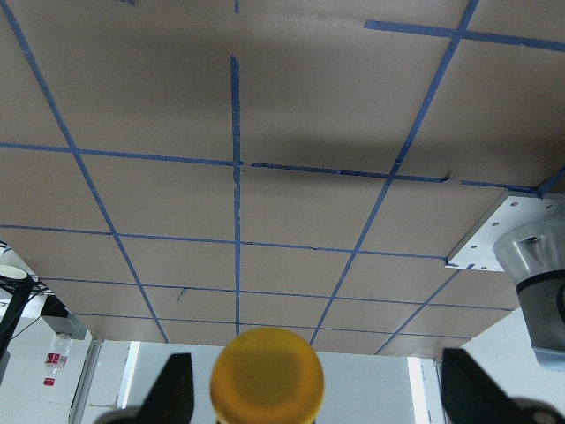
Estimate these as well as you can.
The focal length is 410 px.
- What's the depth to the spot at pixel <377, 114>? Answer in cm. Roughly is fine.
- I'd say 53 cm.
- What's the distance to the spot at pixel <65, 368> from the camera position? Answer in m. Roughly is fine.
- I'd say 1.40 m.
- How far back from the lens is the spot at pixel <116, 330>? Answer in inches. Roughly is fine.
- I'd estimate 51 in.
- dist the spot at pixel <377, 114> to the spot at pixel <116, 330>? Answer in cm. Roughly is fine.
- Roughly 113 cm in a straight line.
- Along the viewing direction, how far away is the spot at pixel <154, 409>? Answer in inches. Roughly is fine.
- Maybe 4 in.
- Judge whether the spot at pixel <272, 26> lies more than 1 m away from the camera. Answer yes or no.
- No.
